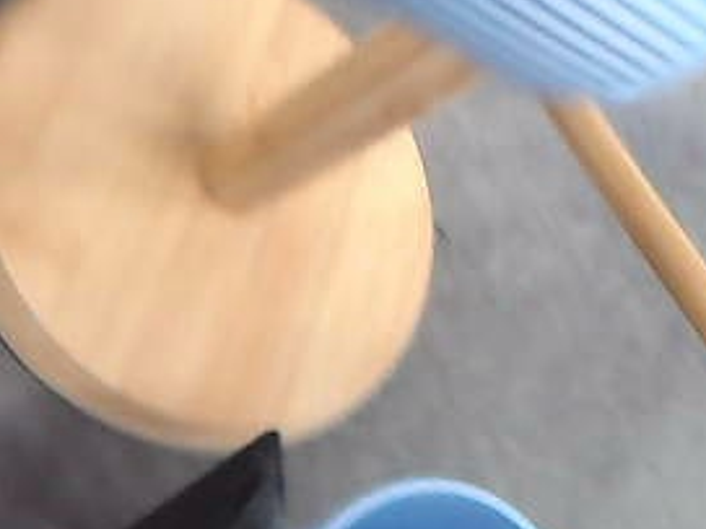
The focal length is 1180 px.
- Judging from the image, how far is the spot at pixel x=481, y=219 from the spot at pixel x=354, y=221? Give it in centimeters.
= 6.6
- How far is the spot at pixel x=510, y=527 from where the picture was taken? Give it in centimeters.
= 26.5
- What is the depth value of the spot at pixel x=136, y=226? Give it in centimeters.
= 34.7
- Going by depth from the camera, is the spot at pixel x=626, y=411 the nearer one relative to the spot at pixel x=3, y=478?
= no
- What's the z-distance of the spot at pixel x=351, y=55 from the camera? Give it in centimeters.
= 30.3
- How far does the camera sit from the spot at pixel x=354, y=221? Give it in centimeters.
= 38.7
